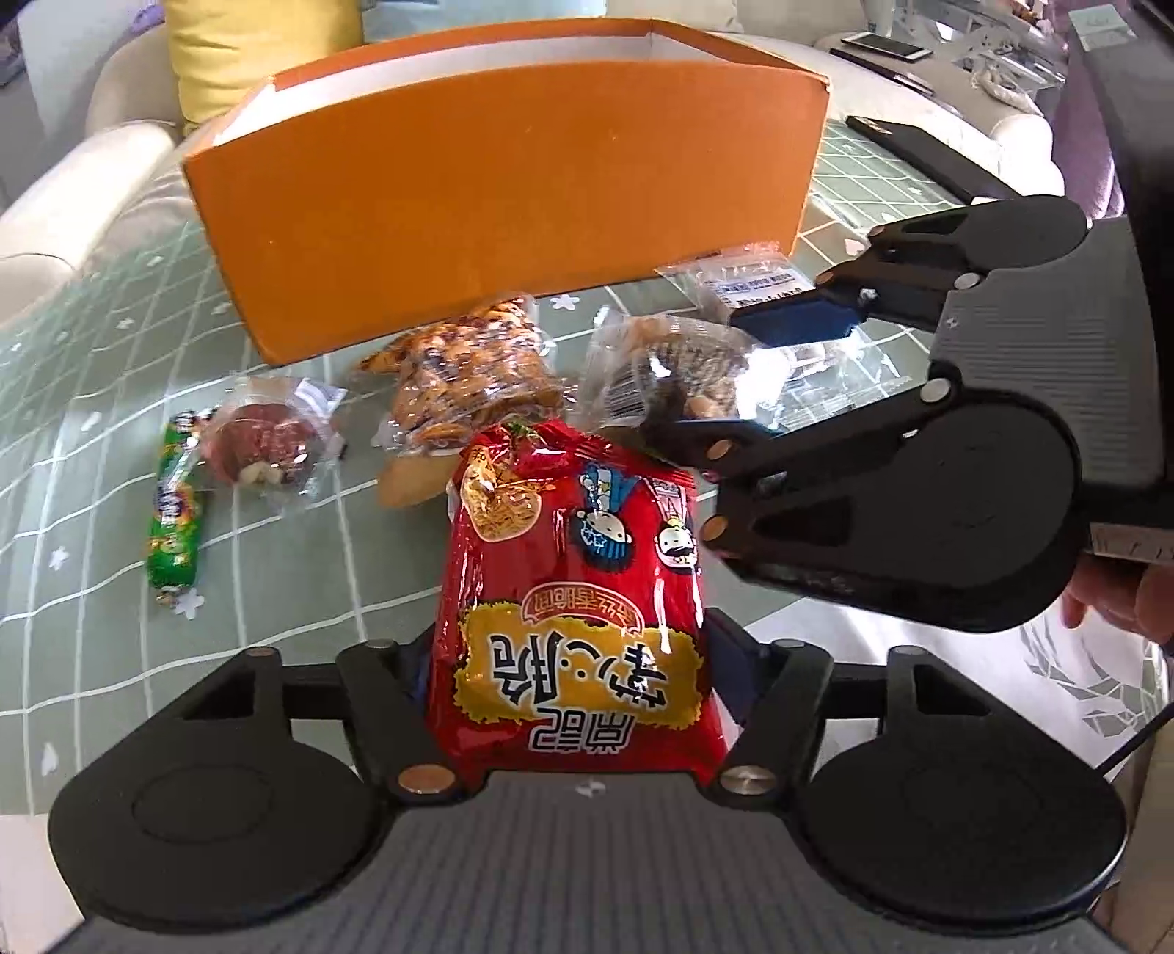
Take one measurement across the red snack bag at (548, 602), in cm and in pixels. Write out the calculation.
True span ≈ 6.3 cm
Edges: (440, 604), (701, 601)
Span in the image = sqrt((701 - 440)^2 + (604 - 601)^2) = 261 px
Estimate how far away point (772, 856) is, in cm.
4.6
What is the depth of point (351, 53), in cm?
25.7
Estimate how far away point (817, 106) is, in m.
0.198
